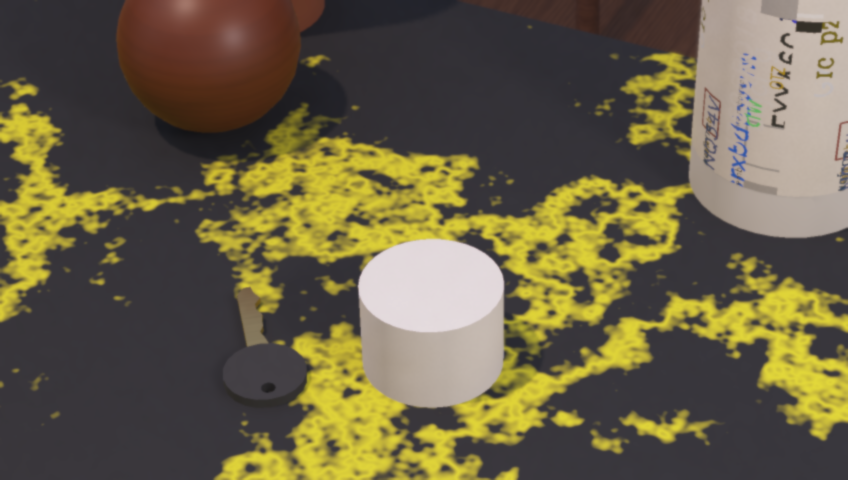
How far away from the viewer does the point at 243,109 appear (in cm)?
60.3

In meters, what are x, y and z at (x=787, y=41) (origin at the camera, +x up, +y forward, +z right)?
(0.054, 0.539, 0.099)

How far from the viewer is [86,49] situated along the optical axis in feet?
2.19

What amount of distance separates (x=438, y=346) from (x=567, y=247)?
8.0 centimetres

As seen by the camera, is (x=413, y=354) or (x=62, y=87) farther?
(x=62, y=87)

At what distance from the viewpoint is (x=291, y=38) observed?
60.6 cm

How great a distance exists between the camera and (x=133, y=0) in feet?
1.97

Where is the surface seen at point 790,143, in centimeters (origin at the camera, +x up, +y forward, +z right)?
(2.7, 55.9, 10.3)

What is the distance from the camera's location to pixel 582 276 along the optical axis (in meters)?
0.57

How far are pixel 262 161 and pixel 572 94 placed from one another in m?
0.10

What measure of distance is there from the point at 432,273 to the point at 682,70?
0.525 feet

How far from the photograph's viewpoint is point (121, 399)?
1.741 ft

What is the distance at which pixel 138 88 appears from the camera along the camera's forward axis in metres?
0.60

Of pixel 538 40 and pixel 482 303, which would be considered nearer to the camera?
pixel 482 303

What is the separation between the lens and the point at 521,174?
606mm

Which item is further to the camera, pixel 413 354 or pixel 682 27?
pixel 682 27

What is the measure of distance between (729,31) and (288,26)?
137mm
